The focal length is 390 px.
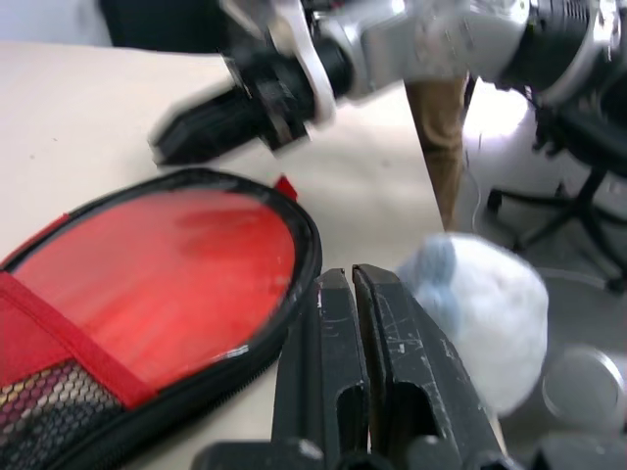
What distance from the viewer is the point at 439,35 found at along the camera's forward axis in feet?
0.76

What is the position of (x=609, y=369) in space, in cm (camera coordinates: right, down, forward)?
(24.9, 10.8, 31.8)

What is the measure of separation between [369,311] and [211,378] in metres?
0.12

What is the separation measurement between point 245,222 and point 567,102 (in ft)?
0.76

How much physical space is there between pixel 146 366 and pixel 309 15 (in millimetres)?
206

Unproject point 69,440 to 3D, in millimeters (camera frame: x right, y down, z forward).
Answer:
(-93, 76, 145)

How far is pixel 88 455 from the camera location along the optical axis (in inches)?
5.68

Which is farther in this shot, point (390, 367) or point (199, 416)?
point (199, 416)

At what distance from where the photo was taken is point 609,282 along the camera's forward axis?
3.757 ft

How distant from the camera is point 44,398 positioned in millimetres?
156

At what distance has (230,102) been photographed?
0.23 metres

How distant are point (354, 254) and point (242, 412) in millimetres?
117

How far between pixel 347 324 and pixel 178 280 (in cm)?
16.0

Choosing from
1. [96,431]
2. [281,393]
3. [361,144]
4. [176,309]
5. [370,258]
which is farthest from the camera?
[361,144]

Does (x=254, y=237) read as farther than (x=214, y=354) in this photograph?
Yes

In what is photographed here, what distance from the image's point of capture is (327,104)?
231 millimetres

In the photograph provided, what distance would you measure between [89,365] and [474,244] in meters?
0.17

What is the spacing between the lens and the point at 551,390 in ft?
1.11

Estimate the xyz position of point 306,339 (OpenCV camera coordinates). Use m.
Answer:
(-0.001, 0.017, 0.068)

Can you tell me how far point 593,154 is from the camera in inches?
36.57

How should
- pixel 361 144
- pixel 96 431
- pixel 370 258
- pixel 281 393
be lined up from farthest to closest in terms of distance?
1. pixel 361 144
2. pixel 370 258
3. pixel 96 431
4. pixel 281 393

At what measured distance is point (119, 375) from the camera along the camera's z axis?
0.536 ft
